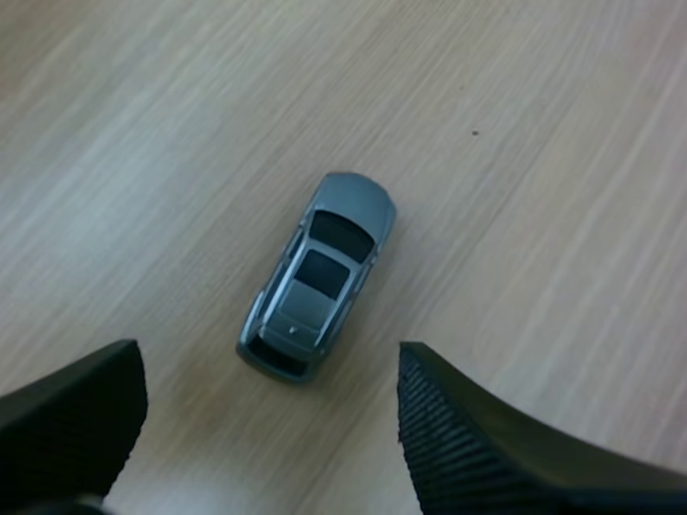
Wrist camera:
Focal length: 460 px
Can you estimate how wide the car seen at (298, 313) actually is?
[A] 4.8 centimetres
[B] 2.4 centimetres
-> [B]
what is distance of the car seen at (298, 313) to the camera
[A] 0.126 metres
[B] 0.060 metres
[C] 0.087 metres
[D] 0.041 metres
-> [A]
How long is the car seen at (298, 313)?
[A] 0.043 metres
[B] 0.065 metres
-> [B]
